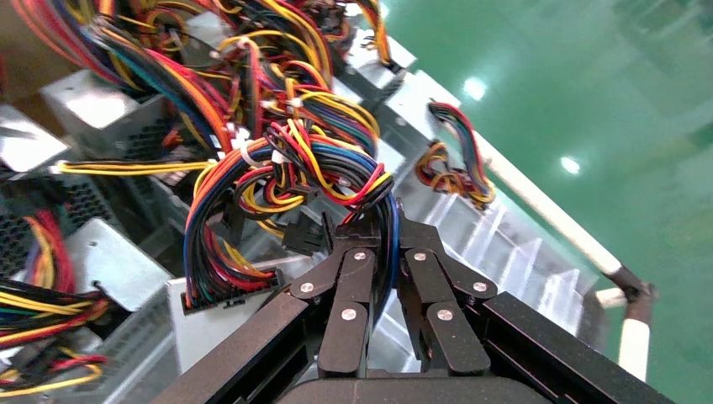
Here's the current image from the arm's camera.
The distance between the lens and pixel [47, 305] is 7.2 inches.
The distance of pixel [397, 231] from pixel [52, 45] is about 10.3 inches.
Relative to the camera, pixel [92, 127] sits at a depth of 9.7 inches.
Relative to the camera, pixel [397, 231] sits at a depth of 5.2 inches.
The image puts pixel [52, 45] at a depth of 9.3 inches.
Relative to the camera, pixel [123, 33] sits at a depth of 7.8 inches.
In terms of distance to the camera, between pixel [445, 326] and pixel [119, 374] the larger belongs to pixel [119, 374].
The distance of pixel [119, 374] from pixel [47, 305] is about 4.8 inches.
